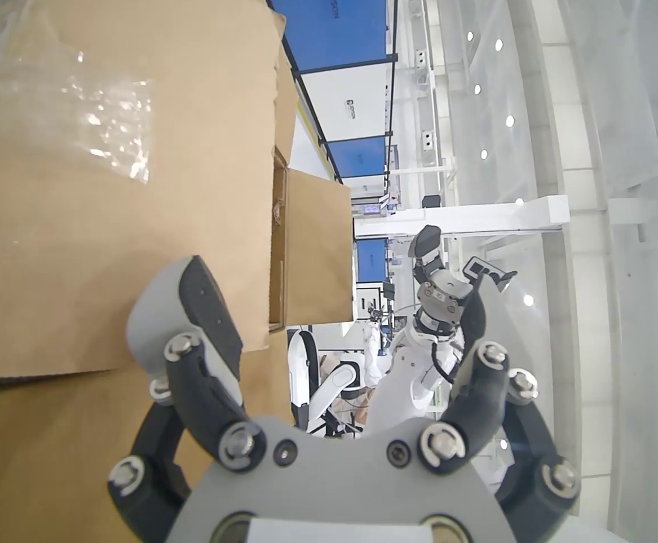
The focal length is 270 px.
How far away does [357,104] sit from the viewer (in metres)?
3.233

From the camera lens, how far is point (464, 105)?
6035 mm

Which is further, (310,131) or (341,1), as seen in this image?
(310,131)

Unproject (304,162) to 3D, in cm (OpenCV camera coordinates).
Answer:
(-30.8, -139.3, 341.0)

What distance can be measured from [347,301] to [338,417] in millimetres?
2239

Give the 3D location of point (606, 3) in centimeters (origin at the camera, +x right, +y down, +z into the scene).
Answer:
(481.7, -467.5, 351.1)

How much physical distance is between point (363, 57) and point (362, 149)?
68.17 inches

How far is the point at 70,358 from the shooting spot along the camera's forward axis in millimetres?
110

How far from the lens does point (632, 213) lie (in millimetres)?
4120

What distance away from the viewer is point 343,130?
378.9 cm

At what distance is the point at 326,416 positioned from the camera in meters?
2.366

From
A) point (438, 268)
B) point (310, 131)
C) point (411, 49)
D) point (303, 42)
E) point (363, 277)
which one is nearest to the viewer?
point (438, 268)

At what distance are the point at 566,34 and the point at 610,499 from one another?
9.060m

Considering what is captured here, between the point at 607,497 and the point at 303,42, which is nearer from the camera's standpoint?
the point at 303,42

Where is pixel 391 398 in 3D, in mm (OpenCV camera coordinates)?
(98, 203, 426)

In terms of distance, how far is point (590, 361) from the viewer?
14.460 ft

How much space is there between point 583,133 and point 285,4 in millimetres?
5812

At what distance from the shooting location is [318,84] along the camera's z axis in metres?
2.944

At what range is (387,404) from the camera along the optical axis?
0.427 m

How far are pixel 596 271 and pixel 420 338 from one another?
6323 millimetres

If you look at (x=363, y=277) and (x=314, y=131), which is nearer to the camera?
(x=314, y=131)

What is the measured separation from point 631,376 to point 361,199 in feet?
20.120

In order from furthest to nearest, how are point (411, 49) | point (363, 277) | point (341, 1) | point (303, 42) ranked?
point (363, 277) > point (411, 49) > point (303, 42) > point (341, 1)
